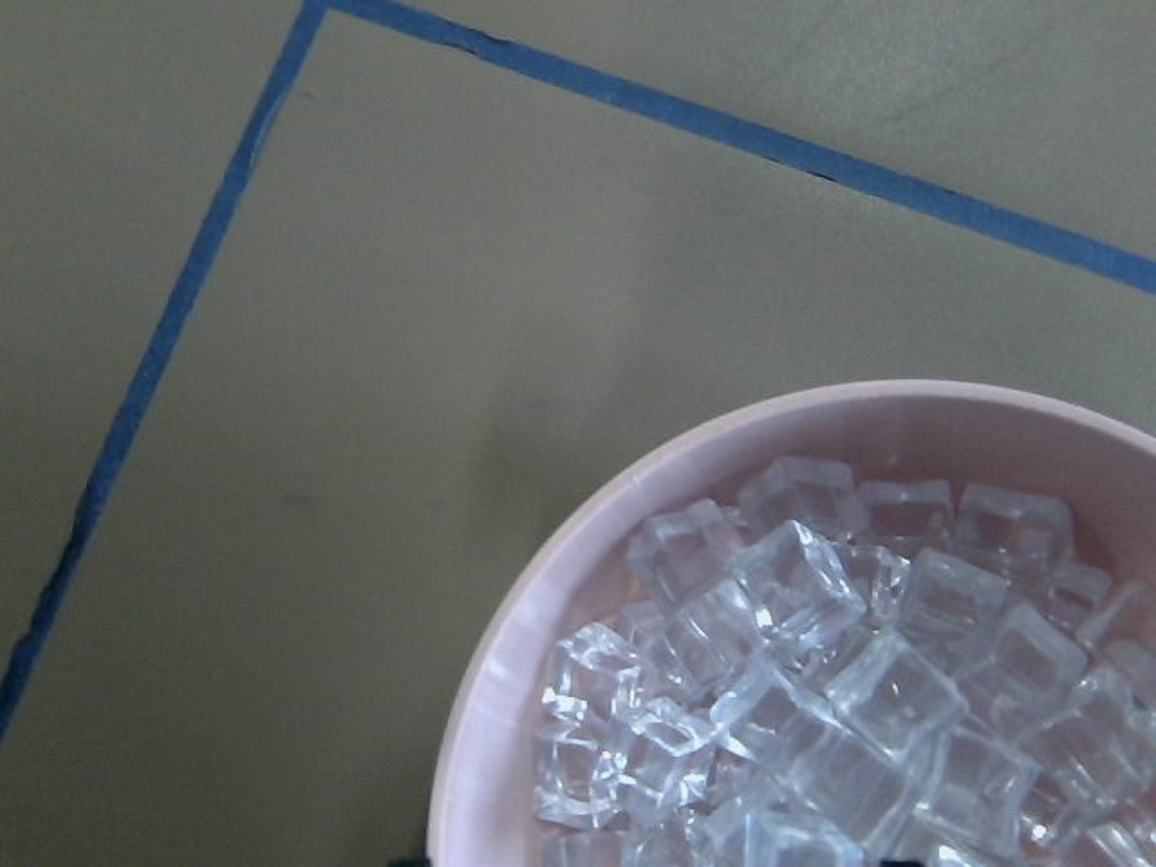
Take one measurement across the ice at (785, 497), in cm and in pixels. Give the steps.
Real span ≈ 3.2 cm
Endpoints: (739, 497), (857, 497)
Span in the image = 857 - 739 = 118 px
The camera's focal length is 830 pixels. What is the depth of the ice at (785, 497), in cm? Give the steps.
Distance = focal length * real span / span in the image = 830 * 3.2 / 118 = 22.5 cm
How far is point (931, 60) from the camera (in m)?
0.28
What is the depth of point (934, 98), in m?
0.28
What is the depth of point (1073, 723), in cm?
20.5
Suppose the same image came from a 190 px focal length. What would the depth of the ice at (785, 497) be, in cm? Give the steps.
Distance = focal length * real span / span in the image = 190 * 3.2 / 118 = 5.2 cm
